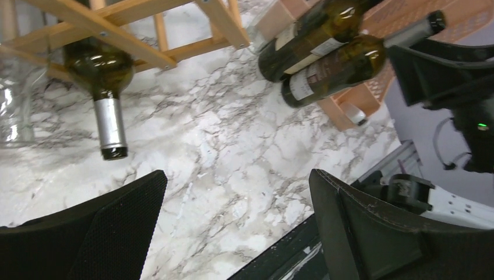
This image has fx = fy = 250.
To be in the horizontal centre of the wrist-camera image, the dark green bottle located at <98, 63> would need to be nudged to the right.
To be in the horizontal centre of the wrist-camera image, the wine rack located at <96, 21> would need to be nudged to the right.
